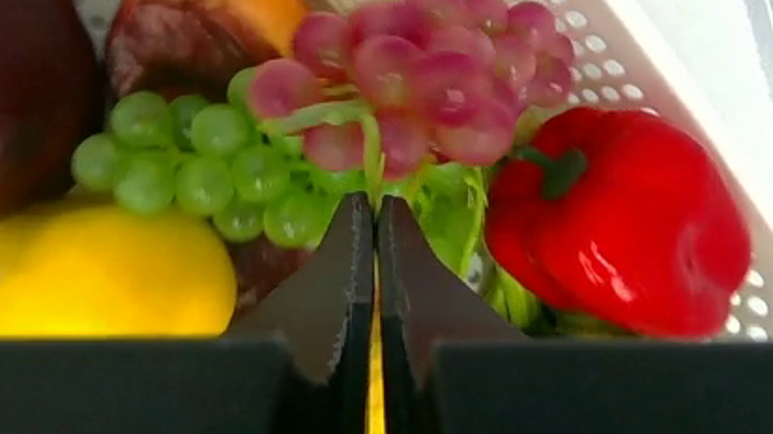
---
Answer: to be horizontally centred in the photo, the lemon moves right.
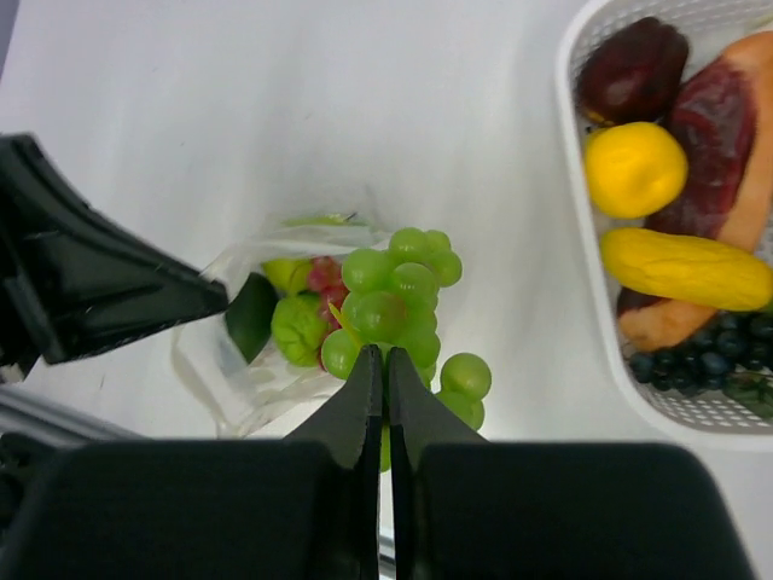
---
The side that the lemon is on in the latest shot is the right.
